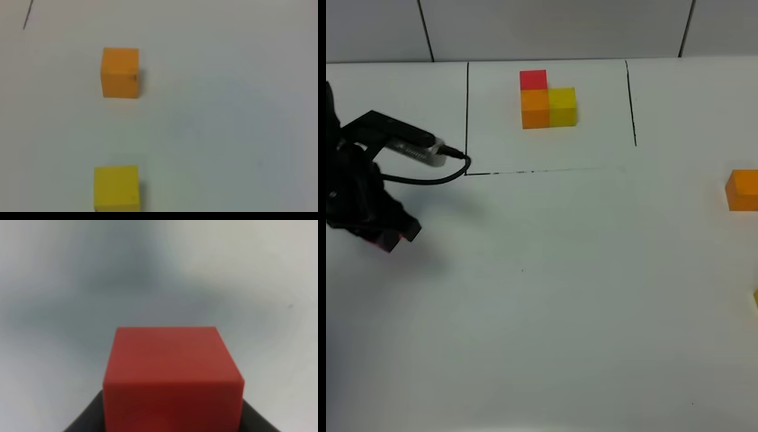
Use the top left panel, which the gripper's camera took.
the orange cube at column 120, row 72 aperture needed:
4.7 cm.
range to the orange cube at column 120, row 72:
41.3 cm.
